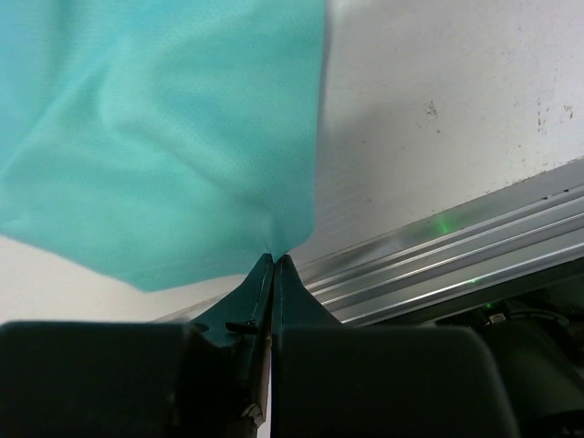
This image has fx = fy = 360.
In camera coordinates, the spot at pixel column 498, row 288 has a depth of 19.3 cm.
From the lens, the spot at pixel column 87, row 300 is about 19.9 cm away.
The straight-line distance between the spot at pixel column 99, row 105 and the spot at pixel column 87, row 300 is 11.5 cm.
